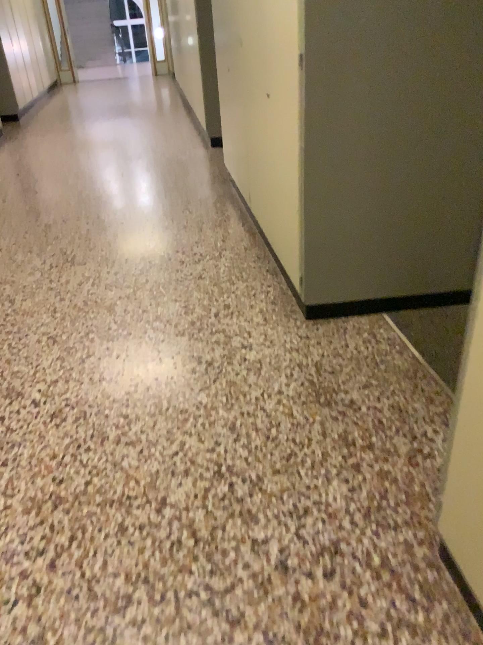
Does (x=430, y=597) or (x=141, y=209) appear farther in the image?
(x=141, y=209)

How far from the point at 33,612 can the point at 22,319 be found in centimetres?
169

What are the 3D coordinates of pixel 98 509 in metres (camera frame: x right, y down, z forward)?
(-0.45, 0.62, 1.70)

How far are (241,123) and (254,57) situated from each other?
609 mm

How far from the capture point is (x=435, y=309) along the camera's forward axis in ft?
8.39

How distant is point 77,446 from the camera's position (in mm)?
1949

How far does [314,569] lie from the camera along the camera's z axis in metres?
1.46

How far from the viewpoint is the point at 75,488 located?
177cm

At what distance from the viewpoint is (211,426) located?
2.00 m

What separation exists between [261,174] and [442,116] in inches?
41.7

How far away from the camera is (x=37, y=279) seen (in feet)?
10.6

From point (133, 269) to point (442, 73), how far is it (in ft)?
6.47

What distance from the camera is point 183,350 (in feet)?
8.01

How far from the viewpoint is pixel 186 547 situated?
155cm

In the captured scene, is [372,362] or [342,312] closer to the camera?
[372,362]

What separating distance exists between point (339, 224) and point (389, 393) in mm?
779

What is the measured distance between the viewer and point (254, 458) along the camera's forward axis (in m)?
1.83

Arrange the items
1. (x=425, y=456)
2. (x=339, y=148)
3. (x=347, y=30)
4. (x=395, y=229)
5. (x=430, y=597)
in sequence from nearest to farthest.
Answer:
(x=430, y=597), (x=425, y=456), (x=347, y=30), (x=339, y=148), (x=395, y=229)

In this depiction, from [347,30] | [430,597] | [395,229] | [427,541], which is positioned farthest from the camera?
[395,229]

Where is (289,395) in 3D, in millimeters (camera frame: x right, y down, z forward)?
(194, 318, 2109)

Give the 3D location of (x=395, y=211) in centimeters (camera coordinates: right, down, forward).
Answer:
(69, -46, 236)

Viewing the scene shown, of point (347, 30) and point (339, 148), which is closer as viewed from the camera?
point (347, 30)

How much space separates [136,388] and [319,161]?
1222 mm
